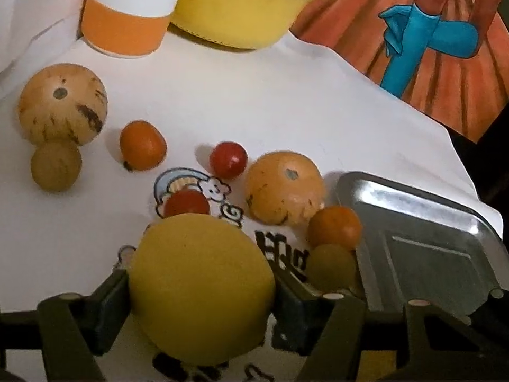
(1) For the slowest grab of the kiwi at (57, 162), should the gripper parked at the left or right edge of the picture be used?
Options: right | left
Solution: right
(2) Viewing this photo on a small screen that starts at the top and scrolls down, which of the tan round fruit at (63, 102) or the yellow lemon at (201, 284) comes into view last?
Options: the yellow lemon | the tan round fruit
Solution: the yellow lemon
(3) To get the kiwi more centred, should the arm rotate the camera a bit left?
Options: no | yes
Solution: yes
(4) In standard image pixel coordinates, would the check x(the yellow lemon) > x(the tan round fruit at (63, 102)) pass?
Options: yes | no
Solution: yes
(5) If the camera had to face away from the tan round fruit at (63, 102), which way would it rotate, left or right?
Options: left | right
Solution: right
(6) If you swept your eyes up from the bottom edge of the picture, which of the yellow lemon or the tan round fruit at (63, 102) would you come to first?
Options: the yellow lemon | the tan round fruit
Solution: the yellow lemon
